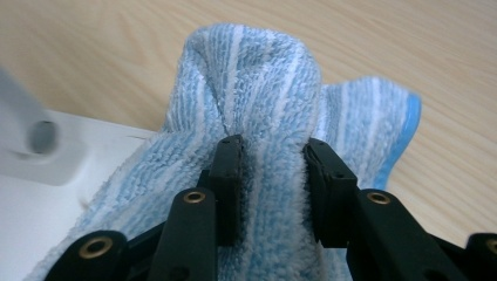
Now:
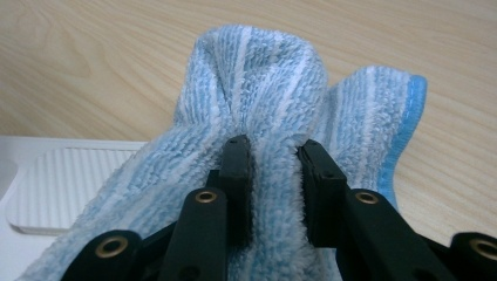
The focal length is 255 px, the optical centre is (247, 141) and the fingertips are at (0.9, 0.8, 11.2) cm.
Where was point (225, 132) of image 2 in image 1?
[299, 137]
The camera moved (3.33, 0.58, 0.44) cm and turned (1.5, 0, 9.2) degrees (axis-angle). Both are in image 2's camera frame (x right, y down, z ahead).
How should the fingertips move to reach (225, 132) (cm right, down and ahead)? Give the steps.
Same point in image 1: (299, 137)
Lens distortion: small
With the camera's turn undone = (299, 137) rotated by (-1.5, 0, -9.2) degrees = (298, 135)
Disparity in x = 298 - 225 = 73 px
Pixels from centre = 298 - 247 = 51 px
Depth = (focal length × move right - pixels from centre × move ahead) / disparity = (255 × 3.33 - 51 × 0.44) / 73 = (849.15 - 22.44) / 73 = 826.71 / 73 = 11.3 cm
Right of the camera = (x - centre x) × depth / focal length = (225 - 247) × 11.3 / 255 = -1.0 cm
Down from the camera = (y - centre y) × depth / focal length = (132 - 141) × 11.3 / 255 = -0.4 cm
Offset = (right, down, depth) - fingertips = (-1.0, -0.4, 11.3) - (0.9, 0.8, 11.2) = (-1.9, -1.2, 0.1) cm
Between the fingers? maybe
